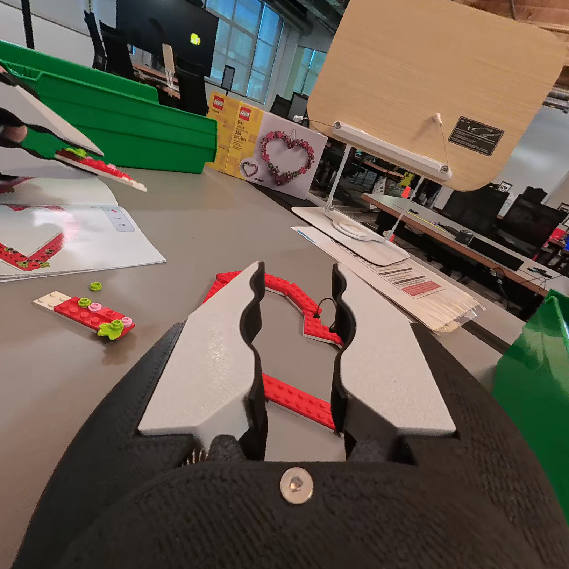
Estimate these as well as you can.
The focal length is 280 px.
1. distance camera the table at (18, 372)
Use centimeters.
16.2 centimeters
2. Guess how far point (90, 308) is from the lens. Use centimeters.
20.1 centimeters
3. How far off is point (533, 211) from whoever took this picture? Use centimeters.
261.9 centimeters
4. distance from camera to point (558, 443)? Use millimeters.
121 millimeters
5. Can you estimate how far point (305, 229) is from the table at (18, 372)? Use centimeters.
41.4 centimeters
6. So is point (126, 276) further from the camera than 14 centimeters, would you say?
Yes
